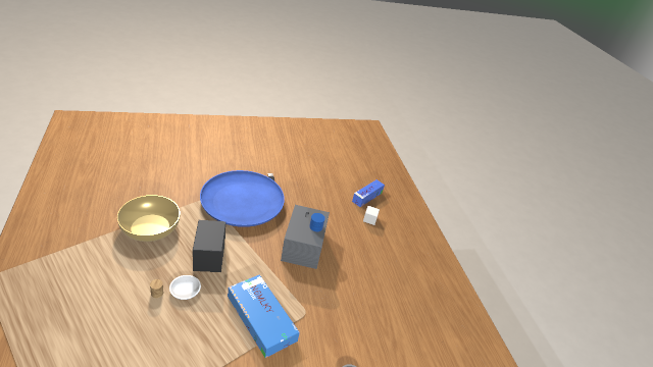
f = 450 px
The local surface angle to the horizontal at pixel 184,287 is 1°.
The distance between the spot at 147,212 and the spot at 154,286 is 21 centimeters.
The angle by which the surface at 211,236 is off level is 0°.
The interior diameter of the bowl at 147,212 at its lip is 11 centimeters.
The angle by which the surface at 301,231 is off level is 0°.
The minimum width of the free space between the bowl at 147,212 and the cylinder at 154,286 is 10 centimeters.
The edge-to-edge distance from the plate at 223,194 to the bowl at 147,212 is 5 centimeters.
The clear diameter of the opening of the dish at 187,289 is 5 centimeters.
